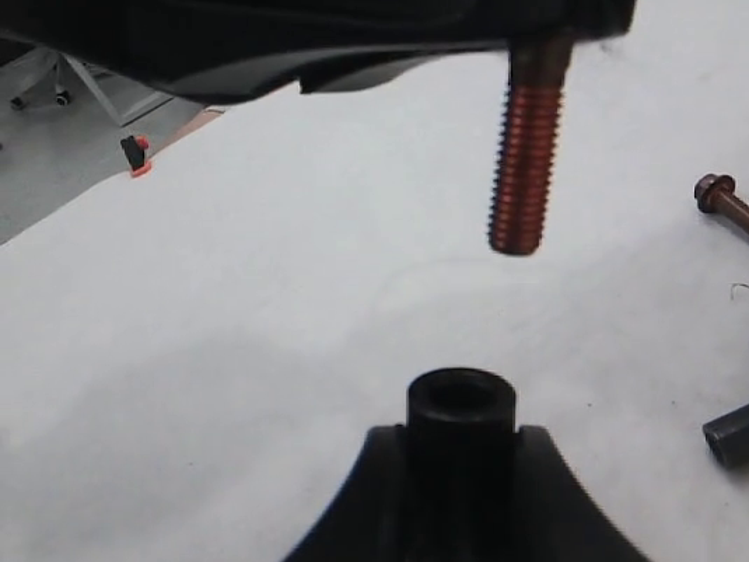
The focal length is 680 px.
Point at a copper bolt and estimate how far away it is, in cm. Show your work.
Pixel: (539, 60)
Edges: (508, 254), (543, 39)
Size in pixels = sqrt((543 - 508)**2 + (254 - 39)**2) = 218 px
Real size ~ 3.2 cm
Distance = focal length * real size / size in pixels = 680 * 3.2 / 218 = 10.0 cm
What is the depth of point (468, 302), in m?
0.343
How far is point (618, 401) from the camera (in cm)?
27.7
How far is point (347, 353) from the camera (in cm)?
34.5
